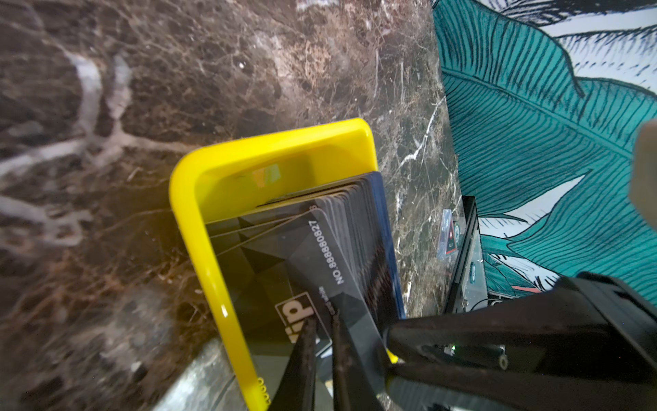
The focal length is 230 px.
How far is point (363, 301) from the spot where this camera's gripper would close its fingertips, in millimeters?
21

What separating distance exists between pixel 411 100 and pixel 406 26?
0.242 ft

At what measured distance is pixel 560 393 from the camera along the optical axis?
0.07m

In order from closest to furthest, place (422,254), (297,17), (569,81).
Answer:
1. (297,17)
2. (422,254)
3. (569,81)

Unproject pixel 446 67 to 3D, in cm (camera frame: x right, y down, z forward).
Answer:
(22.2, -21.7, 41.0)

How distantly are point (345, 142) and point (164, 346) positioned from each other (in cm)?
11.1

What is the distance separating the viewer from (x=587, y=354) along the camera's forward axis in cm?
9.0

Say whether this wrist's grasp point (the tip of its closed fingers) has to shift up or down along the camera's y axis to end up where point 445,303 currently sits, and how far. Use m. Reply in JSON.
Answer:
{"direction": "down", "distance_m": 0.096}

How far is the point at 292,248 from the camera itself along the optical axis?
0.09m

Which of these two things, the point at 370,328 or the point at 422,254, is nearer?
the point at 370,328

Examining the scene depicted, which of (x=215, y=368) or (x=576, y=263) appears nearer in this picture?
(x=215, y=368)

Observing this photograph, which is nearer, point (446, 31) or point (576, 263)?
point (446, 31)

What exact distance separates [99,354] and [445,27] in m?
0.52

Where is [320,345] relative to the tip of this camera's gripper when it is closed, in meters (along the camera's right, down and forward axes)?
(0.000, 0.006, 0.000)

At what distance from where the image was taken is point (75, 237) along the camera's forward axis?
71 millimetres

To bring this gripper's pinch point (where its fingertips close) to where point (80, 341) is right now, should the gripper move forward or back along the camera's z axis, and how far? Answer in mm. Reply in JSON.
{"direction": "back", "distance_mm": 23}

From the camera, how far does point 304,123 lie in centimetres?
14.1

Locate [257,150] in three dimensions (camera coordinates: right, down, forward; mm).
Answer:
(-20, -14, 71)

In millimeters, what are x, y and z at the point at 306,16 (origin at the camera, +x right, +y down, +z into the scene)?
(-9, -105, 143)

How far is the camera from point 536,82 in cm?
35.3

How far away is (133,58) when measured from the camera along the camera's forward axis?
8.2 centimetres

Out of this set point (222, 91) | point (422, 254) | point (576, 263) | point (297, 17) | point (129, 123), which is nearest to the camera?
point (129, 123)

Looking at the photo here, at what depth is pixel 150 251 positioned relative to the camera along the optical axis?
0.275 ft

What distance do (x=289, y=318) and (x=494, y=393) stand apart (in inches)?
2.91

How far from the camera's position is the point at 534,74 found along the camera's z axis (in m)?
0.35

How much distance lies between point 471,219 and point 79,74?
57.3cm
